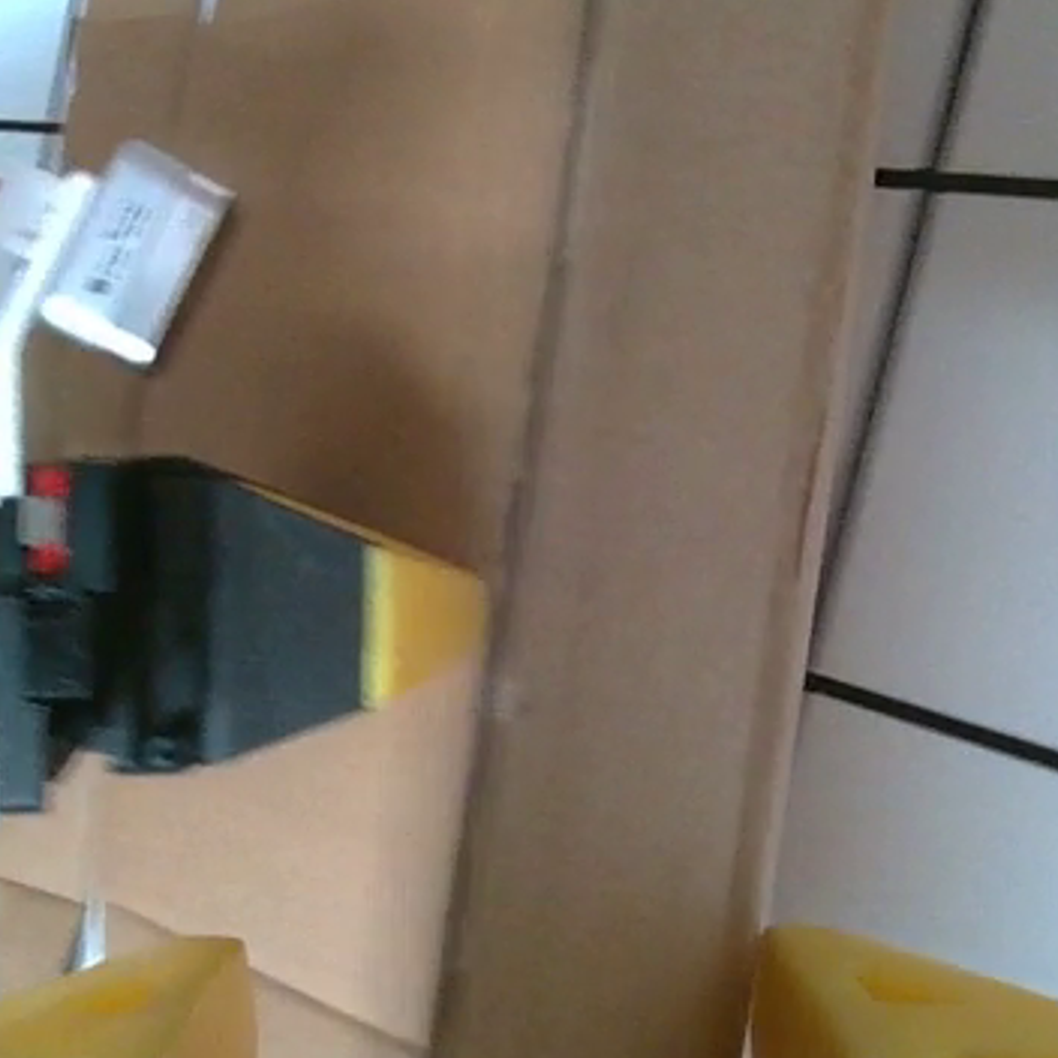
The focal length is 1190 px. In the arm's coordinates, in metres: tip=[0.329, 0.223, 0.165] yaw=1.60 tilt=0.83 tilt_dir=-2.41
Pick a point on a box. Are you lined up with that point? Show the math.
Box: pixel (527, 85)
Where the gripper would land if lowered straight down: (984, 831)
Offset right in the image: about -0.088 m
Offset up in the image: about 0.172 m
Image right, in the arm's axes = (cos(yaw), sin(yaw)) = (cos(1.60), sin(1.60)) = (-0.029, 1.000)
Image up, in the arm's axes = (-sin(yaw), cos(yaw)) = (-1.000, -0.029)
Move = offset right * image right + offset up * image up = -0.088 * (-0.029, 1.000) + 0.172 * (-1.000, -0.029) = (-0.169, -0.093) m
New position = tip + move = (0.329, 0.223) + (-0.169, -0.093) = (0.160, 0.130) m
Length of the move = sqrt((-0.169)^2 + (-0.093)^2) = 0.193 m
Lined up (within 0.02 m)? 0.193 >= 0.02, so no
